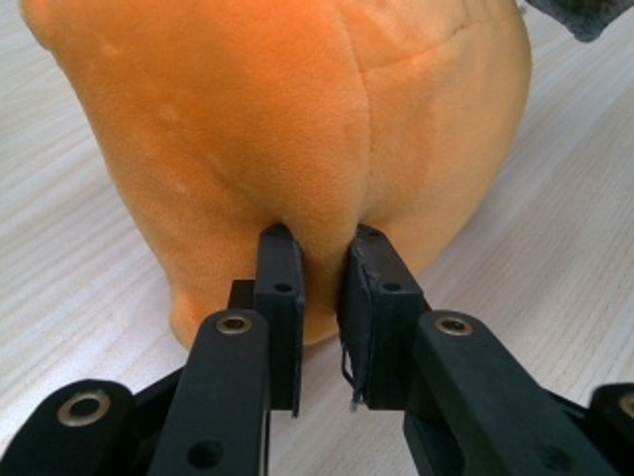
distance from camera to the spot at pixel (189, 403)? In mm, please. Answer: Approx. 54 millimetres
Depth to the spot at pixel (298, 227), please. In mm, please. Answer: Approx. 92 millimetres
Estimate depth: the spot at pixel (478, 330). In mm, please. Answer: Approx. 71 millimetres
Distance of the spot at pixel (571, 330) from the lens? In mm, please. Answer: Approx. 152 millimetres
